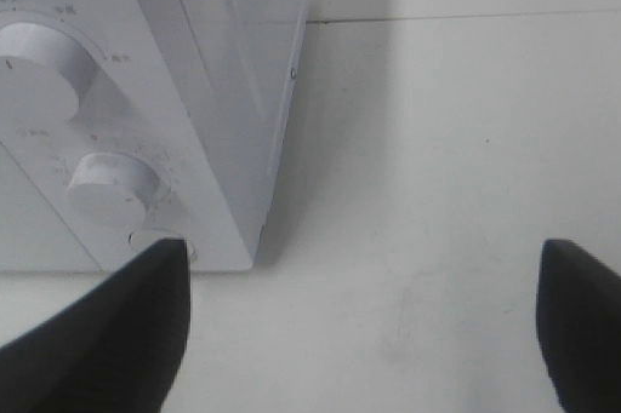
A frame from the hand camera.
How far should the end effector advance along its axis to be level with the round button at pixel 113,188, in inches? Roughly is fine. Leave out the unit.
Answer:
6
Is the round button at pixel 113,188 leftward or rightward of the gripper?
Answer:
left
